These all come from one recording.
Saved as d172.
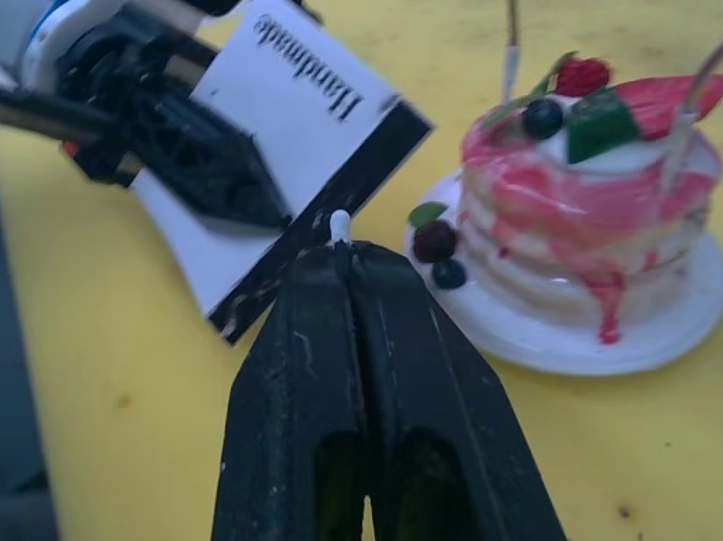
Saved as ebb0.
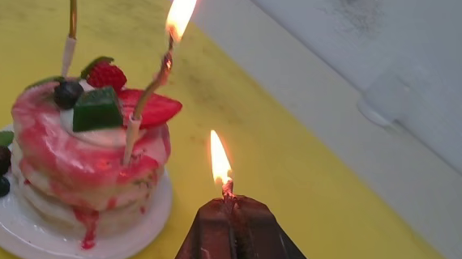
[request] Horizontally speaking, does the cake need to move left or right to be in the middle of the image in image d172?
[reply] left
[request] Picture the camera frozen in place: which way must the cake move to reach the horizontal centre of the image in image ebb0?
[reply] right
